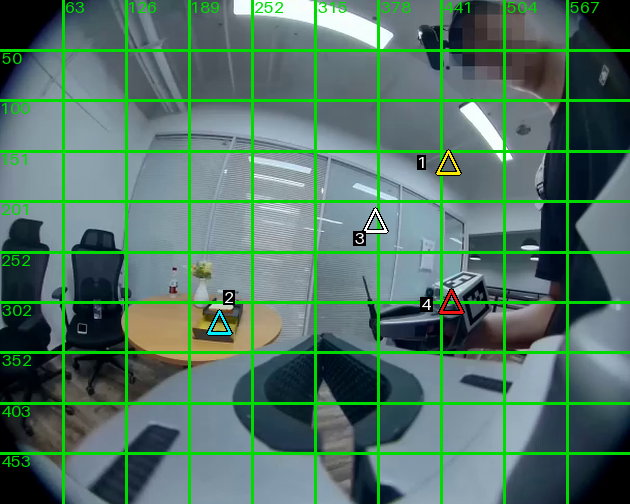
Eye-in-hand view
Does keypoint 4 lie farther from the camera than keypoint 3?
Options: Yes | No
No
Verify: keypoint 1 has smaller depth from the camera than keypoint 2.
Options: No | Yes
No
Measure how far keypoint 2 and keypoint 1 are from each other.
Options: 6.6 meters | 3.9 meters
3.9 meters
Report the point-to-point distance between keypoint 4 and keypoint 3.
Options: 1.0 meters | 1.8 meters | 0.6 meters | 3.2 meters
1.8 meters
